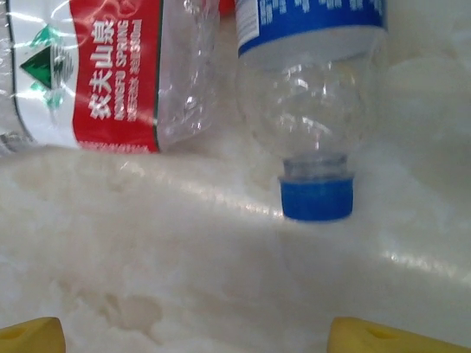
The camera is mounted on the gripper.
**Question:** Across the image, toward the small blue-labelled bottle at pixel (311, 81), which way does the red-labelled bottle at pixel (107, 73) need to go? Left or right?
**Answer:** Right.

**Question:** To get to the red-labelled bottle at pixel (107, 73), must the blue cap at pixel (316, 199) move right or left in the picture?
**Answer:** Left.

